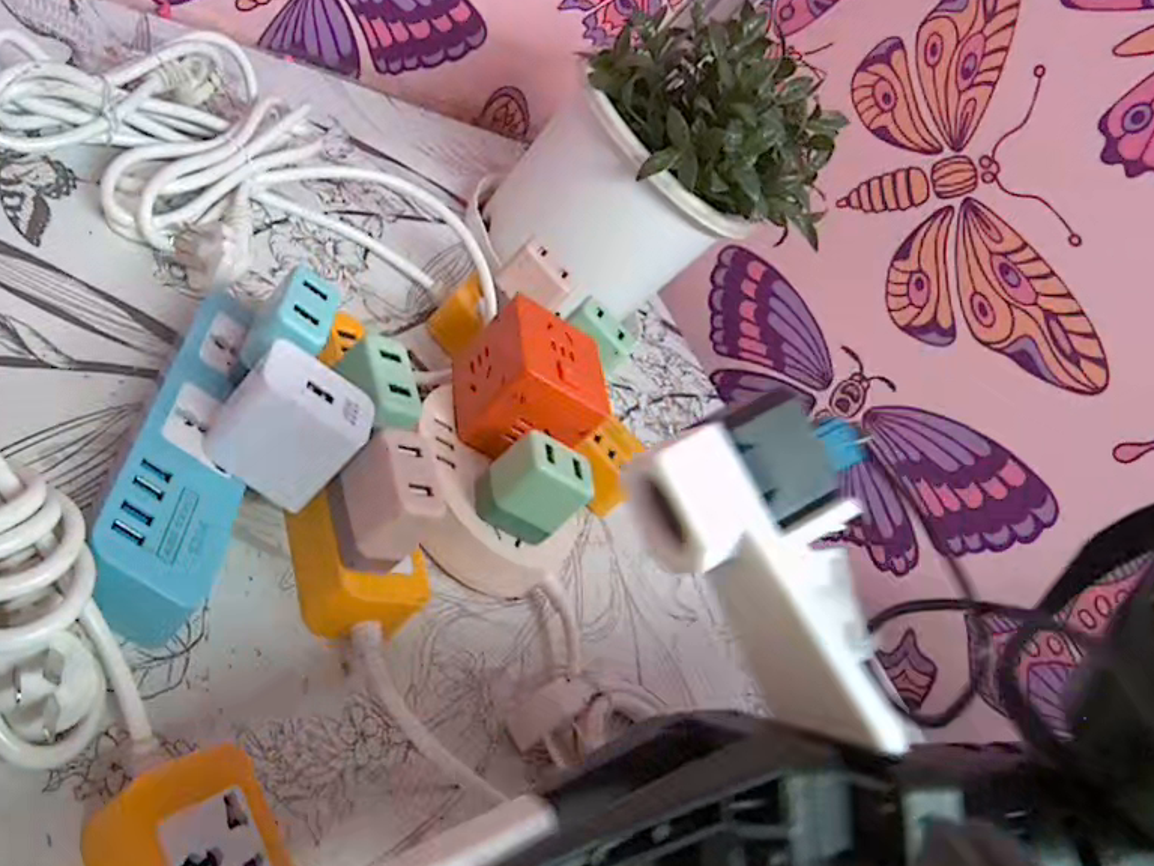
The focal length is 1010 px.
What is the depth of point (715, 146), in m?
0.613
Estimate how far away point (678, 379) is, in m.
0.795
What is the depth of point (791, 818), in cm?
22.1
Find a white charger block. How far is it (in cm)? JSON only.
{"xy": [293, 423], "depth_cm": 39.4}
